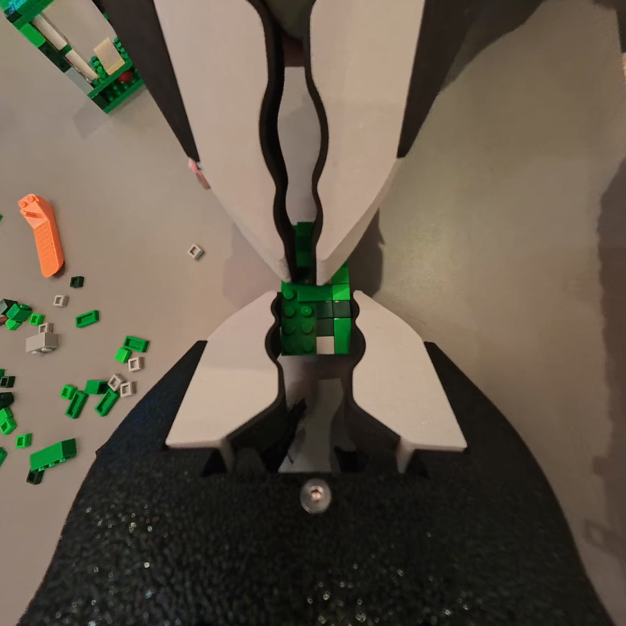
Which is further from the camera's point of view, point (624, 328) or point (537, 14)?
point (537, 14)

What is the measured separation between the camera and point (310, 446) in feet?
0.45

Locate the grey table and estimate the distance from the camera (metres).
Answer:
(474, 271), 0.137 metres

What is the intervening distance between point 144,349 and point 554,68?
29.4cm

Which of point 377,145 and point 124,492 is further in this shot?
point 377,145

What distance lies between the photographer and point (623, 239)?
125 millimetres

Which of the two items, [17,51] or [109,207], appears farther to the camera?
[17,51]

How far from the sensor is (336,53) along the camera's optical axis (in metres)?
0.07

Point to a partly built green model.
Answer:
(84,57)

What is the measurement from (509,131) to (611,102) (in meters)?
0.05

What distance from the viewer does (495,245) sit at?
0.14 m

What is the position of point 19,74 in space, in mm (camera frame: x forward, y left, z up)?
(263, 294, 239)

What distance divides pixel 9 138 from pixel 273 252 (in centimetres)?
33.5

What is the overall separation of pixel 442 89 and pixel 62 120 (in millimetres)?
313

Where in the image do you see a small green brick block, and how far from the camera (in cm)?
(306,325), 11.9 cm

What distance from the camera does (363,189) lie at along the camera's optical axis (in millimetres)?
84

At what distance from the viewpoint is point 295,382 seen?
0.14m

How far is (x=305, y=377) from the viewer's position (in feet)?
0.47

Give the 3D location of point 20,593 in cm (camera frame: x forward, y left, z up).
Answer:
(15.3, 17.0, -16.3)

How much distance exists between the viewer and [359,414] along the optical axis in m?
0.07

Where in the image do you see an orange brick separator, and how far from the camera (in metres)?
[42, 233], 0.202 metres
